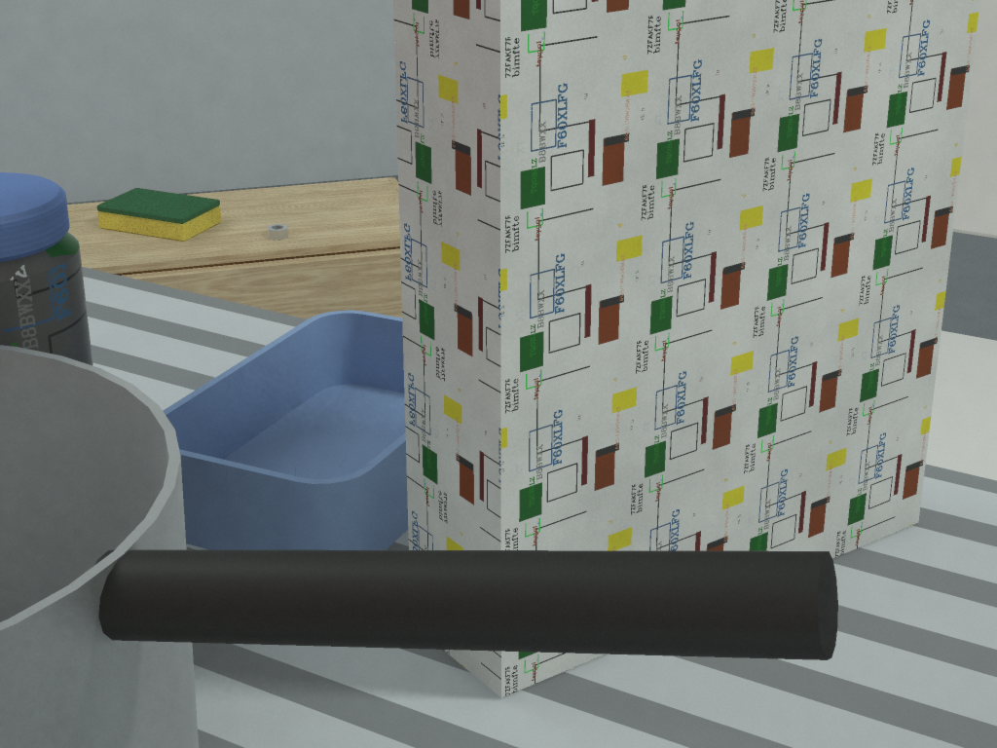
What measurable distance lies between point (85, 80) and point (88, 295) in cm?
300.5

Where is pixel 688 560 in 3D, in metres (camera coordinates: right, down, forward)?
(0.039, 0.038, 0.327)

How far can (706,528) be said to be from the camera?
21.77 inches

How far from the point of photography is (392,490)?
0.607m

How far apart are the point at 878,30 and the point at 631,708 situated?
235mm

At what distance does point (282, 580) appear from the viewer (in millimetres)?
357

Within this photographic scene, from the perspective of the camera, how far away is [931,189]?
0.564m

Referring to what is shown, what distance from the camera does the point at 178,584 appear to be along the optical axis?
1.205ft

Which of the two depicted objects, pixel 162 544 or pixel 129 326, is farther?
pixel 129 326

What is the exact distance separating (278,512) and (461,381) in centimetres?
12.7

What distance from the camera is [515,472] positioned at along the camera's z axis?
49.1cm

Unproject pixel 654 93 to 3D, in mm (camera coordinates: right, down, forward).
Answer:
(46, -83, 473)

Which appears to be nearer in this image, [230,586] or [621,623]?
[621,623]

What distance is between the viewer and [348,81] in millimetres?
3876

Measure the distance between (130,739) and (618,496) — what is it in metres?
0.187

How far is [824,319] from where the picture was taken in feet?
1.815

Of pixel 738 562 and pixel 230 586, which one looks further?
pixel 230 586
